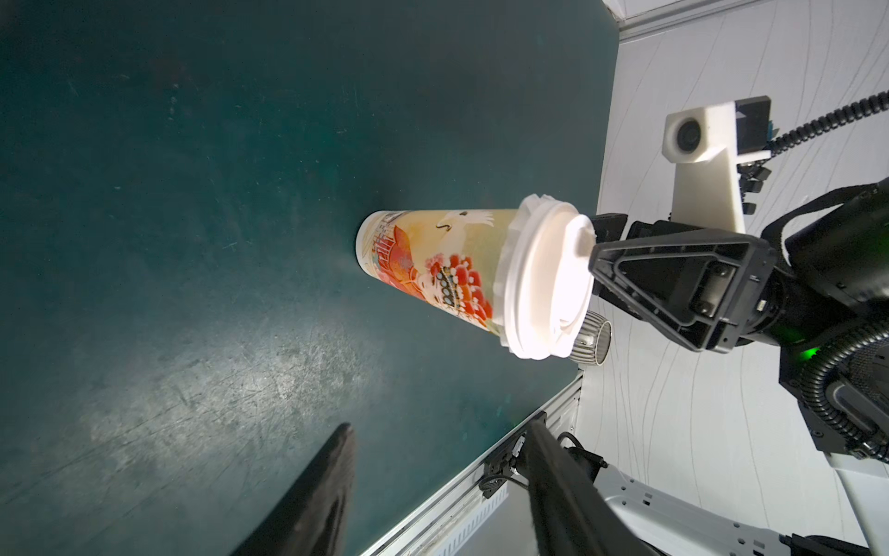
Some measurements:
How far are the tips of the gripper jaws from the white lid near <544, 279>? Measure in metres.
The fingertips are 0.090 m from the white lid near <544, 279>.
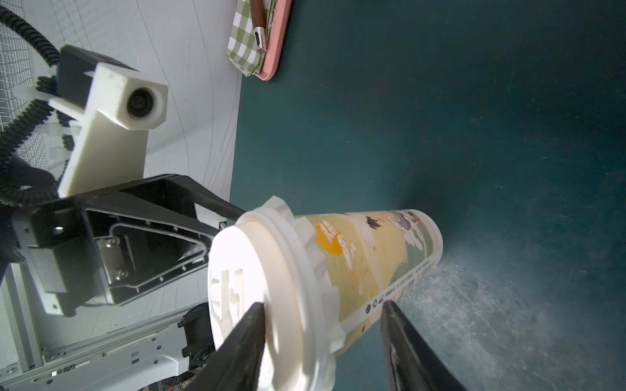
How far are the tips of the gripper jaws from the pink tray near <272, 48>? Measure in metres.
The fingertips are 0.427 m from the pink tray near <272, 48>.
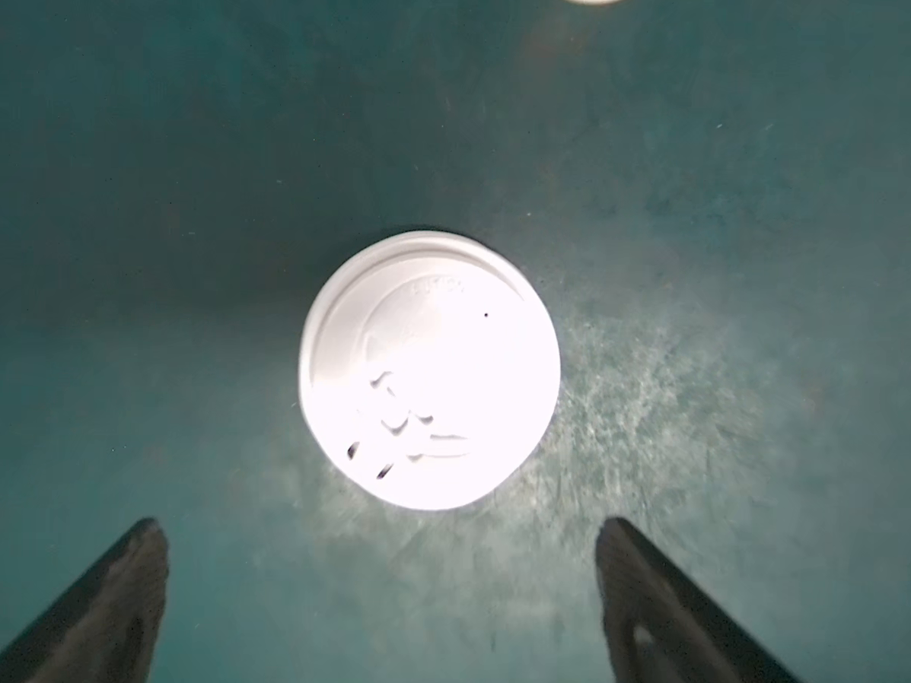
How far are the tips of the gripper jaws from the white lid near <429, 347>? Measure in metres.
The fingertips are 0.083 m from the white lid near <429, 347>.
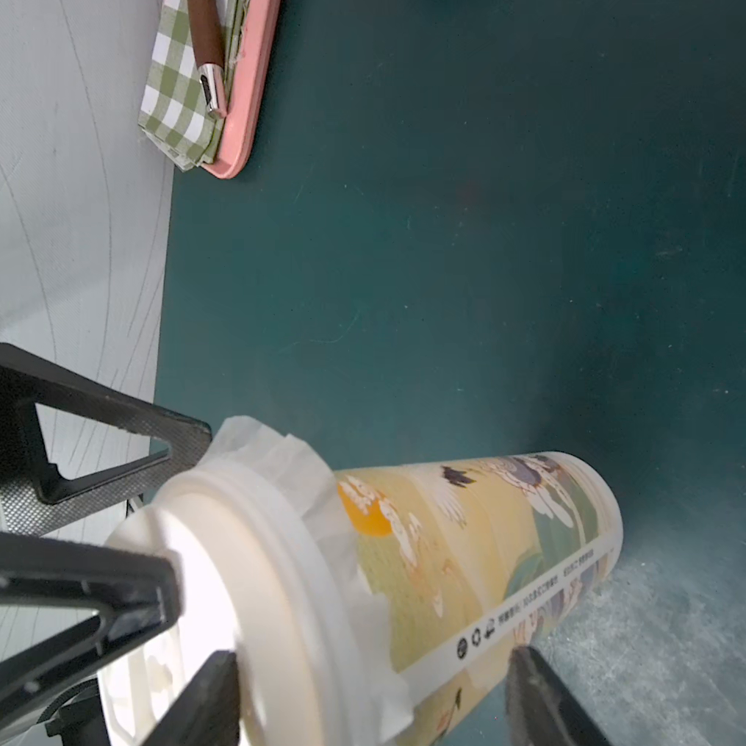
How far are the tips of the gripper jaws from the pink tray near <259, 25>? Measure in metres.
The fingertips are 0.446 m from the pink tray near <259, 25>.
